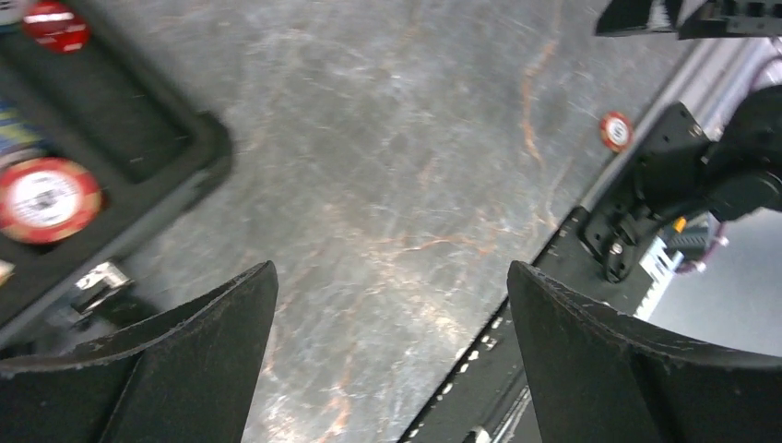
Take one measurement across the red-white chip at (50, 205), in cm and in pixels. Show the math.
True size ≈ 4.1 cm
Opposite edges: (50, 158), (50, 243)
Apparent size = 243 − 158 = 85 px
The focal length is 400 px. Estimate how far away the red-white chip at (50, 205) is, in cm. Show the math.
Depth = focal length × true size / apparent size = 400 × 4.1 / 85 = 19.3 cm
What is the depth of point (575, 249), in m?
0.364
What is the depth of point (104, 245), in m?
0.195
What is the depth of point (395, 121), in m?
0.315
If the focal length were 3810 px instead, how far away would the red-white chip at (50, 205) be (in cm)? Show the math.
Depth = focal length × true size / apparent size = 3810 × 4.1 / 85 = 183.8 cm
